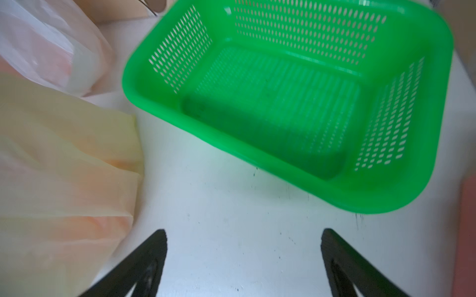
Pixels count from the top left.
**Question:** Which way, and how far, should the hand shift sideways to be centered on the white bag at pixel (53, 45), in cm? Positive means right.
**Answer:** -33.5

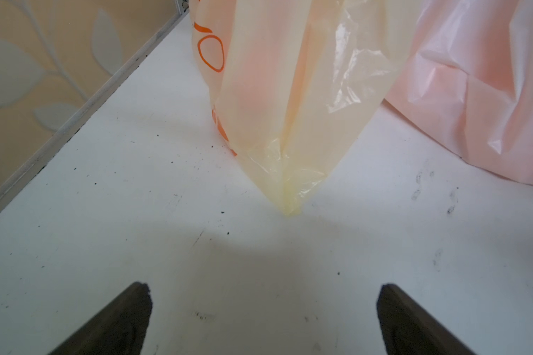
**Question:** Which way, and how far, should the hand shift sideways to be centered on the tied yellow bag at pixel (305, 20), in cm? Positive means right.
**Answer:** 1.9

